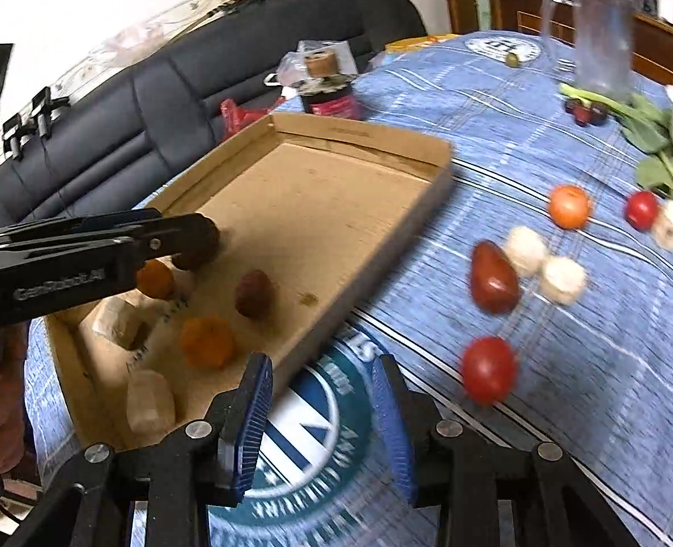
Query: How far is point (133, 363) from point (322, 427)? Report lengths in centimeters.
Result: 14.2 centimeters.
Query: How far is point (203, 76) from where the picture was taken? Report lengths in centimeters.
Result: 90.9 centimeters.
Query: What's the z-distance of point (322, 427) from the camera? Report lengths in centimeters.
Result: 16.6 centimeters.
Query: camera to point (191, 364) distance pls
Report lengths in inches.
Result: 7.4 inches.
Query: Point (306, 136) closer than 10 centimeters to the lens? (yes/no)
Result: No.
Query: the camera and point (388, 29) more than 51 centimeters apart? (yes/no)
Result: Yes.
